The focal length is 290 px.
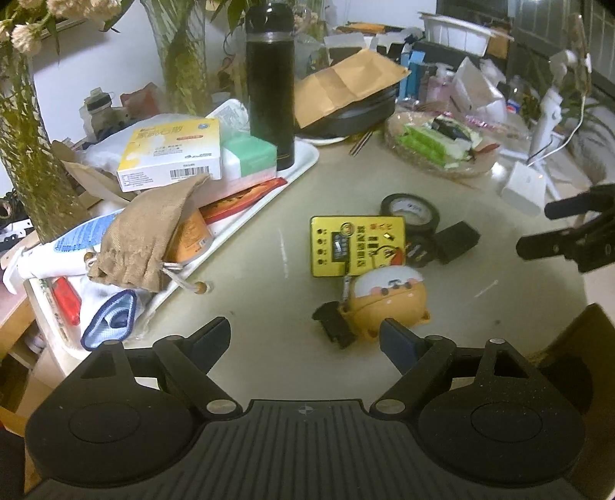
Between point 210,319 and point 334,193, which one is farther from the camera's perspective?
point 334,193

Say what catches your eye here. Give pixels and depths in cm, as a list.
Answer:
- small black clip (334,327): 21.6 cm
- orange dog case (388,304): 20.4 cm
- tan pouch (150,239): 20.9 cm

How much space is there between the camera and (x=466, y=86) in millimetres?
548

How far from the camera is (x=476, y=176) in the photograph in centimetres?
41.5

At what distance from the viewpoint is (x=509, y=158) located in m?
0.472

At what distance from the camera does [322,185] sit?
15.17 inches

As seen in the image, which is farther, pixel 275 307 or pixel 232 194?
pixel 232 194

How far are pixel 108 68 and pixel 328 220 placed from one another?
0.834 metres

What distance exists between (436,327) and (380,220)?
0.360 ft

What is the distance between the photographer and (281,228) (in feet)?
1.057

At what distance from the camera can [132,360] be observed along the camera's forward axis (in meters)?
0.081

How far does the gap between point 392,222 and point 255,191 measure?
178 millimetres

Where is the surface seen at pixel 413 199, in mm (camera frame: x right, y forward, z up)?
(135, 333, 70)

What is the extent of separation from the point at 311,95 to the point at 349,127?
0.270 ft

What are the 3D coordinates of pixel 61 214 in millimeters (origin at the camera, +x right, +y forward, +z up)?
(-304, 258, 52)

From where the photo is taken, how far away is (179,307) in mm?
248

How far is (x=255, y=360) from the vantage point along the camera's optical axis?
8.49 inches

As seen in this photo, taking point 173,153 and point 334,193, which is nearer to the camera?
point 173,153
